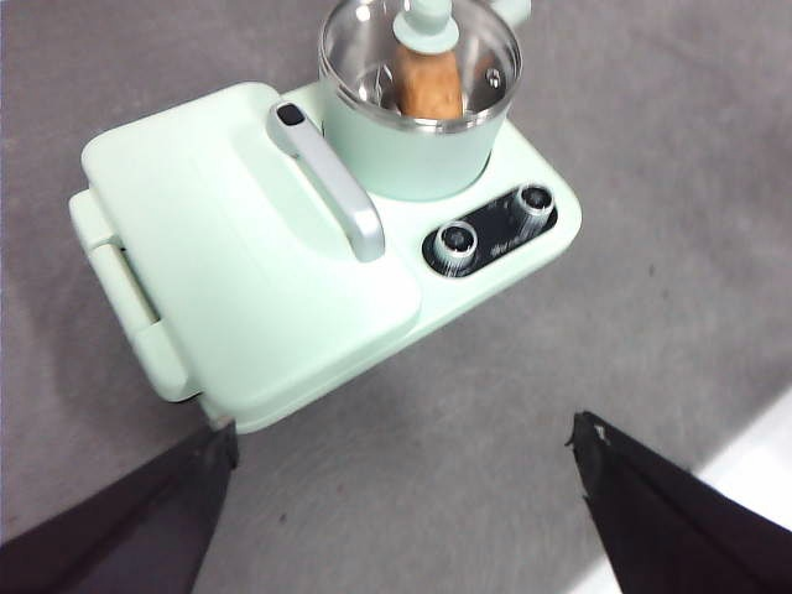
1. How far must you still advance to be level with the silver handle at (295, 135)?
About 31.3 centimetres along the axis.
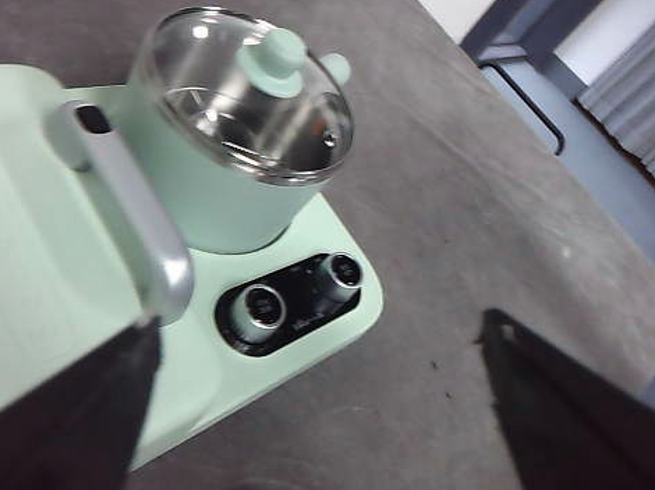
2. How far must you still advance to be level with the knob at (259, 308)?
About 24.2 centimetres along the axis.
